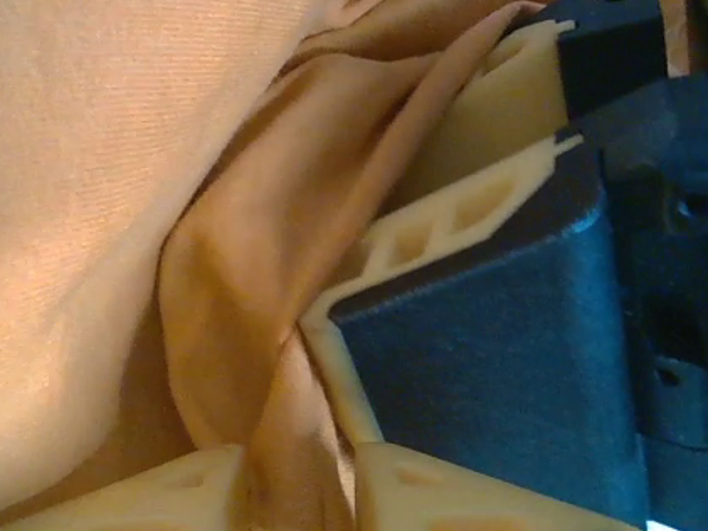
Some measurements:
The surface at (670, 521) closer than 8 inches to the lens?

yes

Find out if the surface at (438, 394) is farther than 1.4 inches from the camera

yes

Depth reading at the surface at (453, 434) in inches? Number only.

3.6

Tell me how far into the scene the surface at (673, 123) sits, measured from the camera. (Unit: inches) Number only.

2.8

